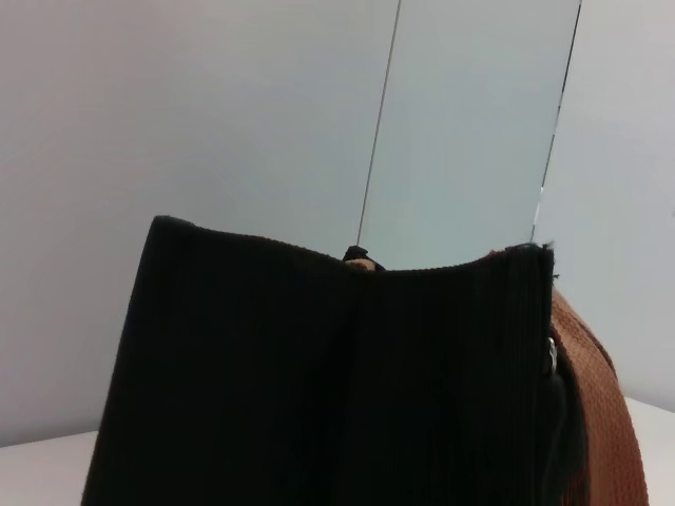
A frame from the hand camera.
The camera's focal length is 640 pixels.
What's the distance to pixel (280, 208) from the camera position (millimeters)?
roughly 621 mm
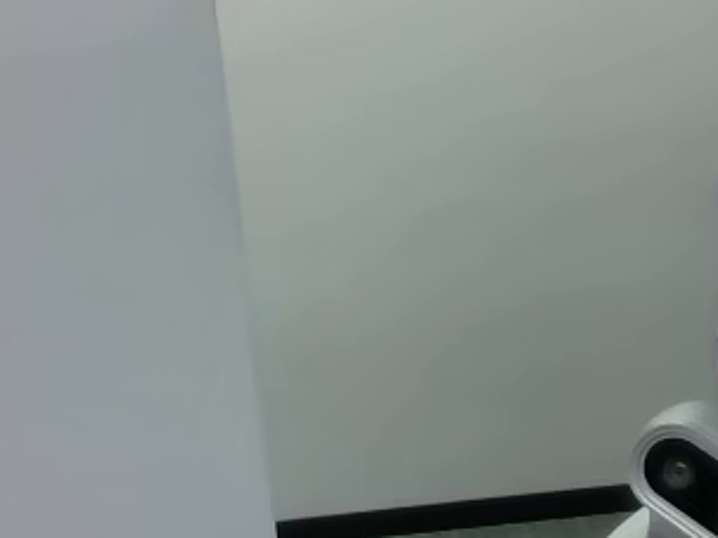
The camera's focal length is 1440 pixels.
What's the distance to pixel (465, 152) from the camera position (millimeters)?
roughly 2485 mm
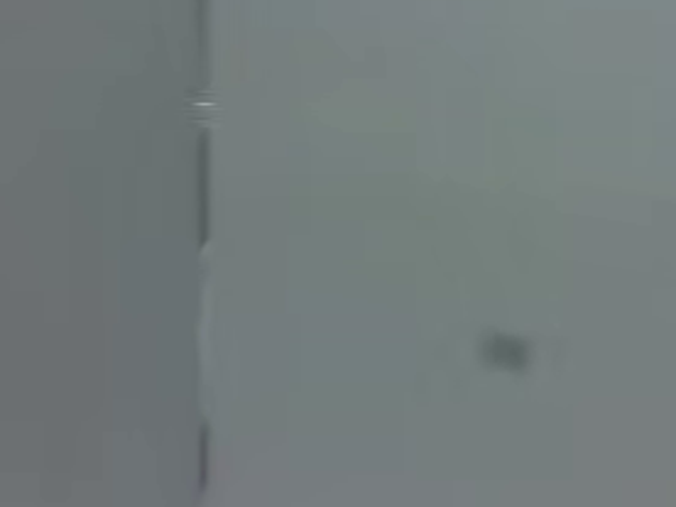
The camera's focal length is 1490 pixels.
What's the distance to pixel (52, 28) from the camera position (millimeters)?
roughly 811 mm
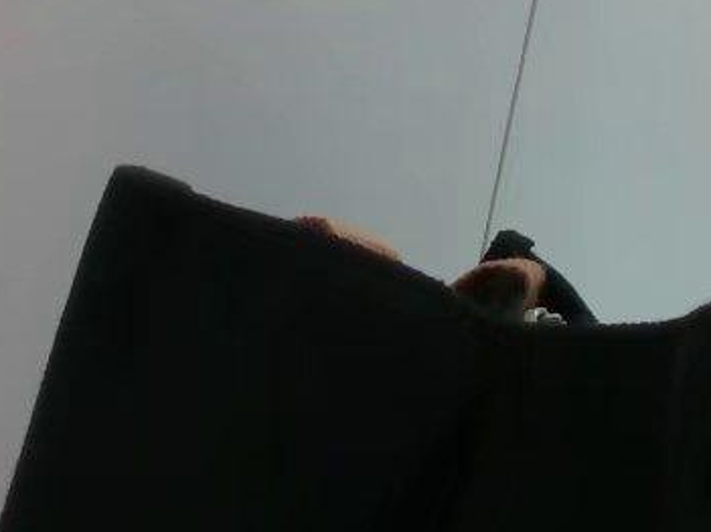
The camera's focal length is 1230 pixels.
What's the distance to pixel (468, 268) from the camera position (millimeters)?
roughly 708 mm
